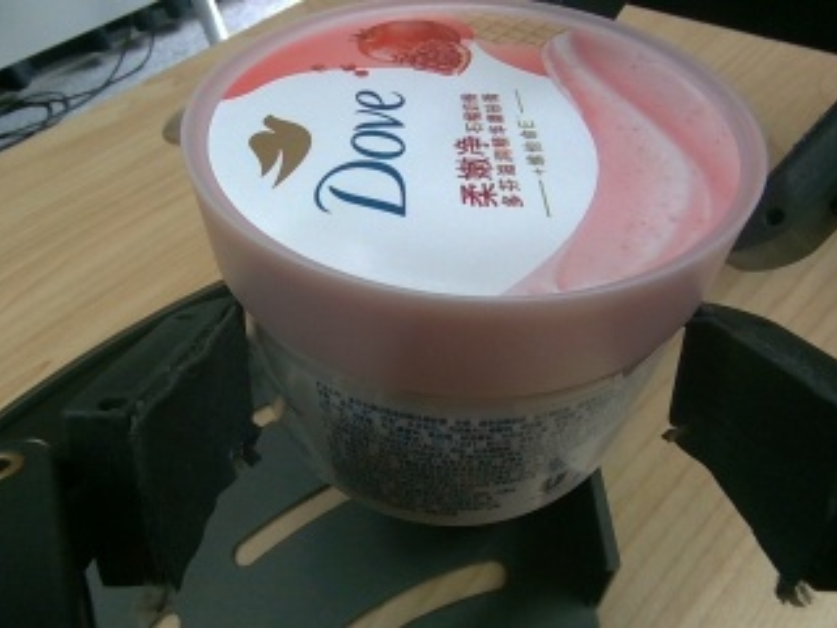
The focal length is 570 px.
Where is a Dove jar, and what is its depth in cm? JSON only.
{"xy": [477, 166], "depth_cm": 7.8}
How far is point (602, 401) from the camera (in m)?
0.081
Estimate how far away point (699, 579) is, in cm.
15.4
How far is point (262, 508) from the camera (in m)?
0.181
